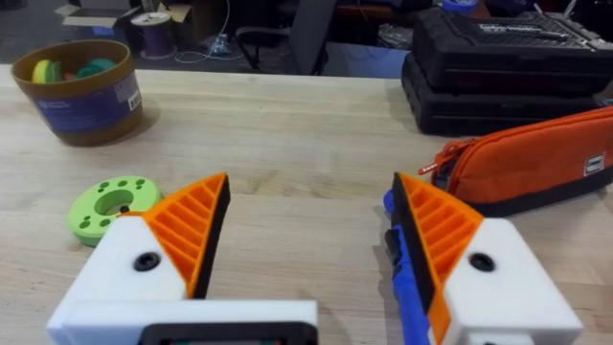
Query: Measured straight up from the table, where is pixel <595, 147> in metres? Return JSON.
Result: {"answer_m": 0.071}
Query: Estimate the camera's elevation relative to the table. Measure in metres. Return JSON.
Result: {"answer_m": 0.286}
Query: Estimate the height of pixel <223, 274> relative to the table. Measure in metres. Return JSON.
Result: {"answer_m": 0.000}
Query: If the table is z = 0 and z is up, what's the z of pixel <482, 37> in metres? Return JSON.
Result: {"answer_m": 0.126}
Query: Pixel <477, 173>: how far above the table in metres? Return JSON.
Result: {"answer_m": 0.059}
